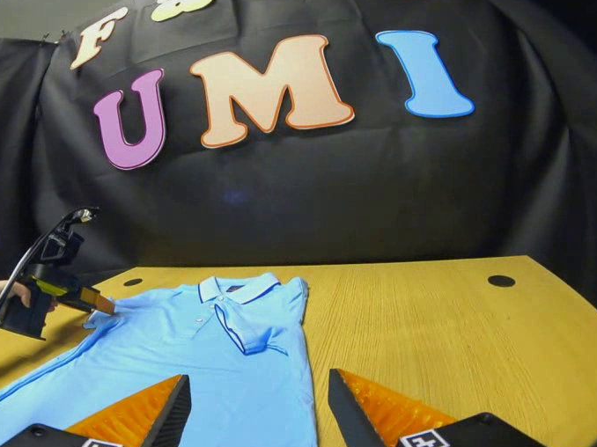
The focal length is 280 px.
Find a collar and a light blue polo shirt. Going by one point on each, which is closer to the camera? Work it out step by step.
Collar: pixel (254, 285), depth ≈ 54.7 cm
Light blue polo shirt: pixel (216, 331), depth ≈ 40.8 cm
Compare the depths: 40.8 < 54.7
Closer: light blue polo shirt
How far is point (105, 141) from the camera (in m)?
0.71
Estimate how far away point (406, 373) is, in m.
0.24
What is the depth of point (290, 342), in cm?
33.5
